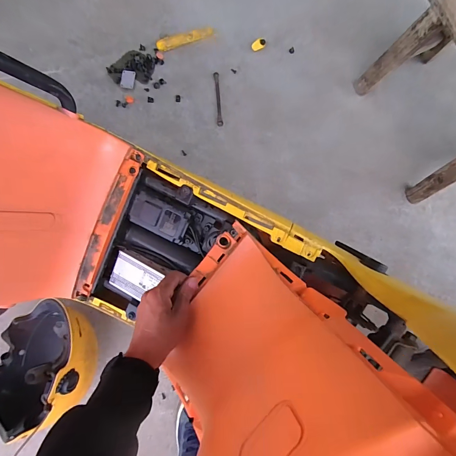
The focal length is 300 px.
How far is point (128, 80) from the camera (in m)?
0.77
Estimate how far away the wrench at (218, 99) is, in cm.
75.3
